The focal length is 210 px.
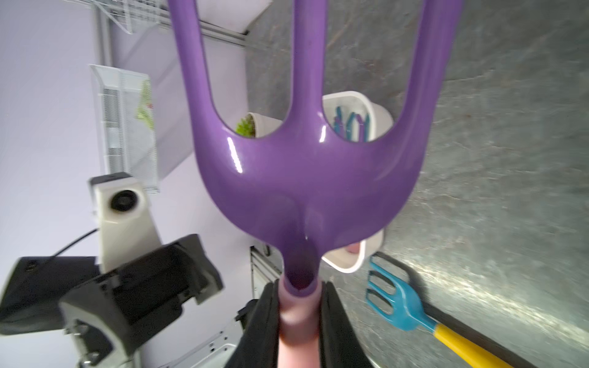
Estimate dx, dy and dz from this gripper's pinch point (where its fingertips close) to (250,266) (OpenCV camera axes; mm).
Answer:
(-181, 274, 719)

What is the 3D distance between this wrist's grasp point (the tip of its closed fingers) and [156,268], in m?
0.17

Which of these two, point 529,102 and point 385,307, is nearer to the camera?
point 529,102

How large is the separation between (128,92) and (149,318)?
1.602ft

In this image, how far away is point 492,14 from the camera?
20.4 centimetres

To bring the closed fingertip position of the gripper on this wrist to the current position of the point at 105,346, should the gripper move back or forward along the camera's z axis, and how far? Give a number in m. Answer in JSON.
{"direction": "forward", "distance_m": 0.052}

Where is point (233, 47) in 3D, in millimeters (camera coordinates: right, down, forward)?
(-216, -420, 707)

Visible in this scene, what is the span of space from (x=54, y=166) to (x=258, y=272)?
0.63 m

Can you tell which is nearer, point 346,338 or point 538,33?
point 346,338

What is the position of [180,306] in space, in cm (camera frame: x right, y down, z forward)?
(-11.4, 11.7, 20.3)

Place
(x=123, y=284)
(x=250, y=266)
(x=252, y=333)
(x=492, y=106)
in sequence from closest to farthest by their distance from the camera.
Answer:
1. (x=252, y=333)
2. (x=123, y=284)
3. (x=492, y=106)
4. (x=250, y=266)

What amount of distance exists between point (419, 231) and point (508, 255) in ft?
0.28

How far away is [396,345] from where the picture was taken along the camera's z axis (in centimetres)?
32.0

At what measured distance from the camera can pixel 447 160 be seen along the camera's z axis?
0.801 feet

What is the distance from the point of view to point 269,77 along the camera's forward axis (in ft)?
1.92

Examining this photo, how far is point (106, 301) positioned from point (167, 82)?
628mm

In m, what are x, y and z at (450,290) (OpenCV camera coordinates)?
(0.189, 0.128, 0.252)

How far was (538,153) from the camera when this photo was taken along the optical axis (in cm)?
18.6

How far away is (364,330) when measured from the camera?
14.60 inches

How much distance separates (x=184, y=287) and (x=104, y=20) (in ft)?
2.22

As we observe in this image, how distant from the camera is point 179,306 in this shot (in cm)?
20.3

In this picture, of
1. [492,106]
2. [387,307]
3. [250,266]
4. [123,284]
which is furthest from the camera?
[250,266]

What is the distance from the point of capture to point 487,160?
0.22m

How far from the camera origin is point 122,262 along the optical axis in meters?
0.18

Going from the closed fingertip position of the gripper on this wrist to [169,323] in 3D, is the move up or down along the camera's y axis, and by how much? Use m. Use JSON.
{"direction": "down", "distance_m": 0.077}

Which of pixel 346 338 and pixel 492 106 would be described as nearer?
pixel 346 338

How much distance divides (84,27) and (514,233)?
901mm
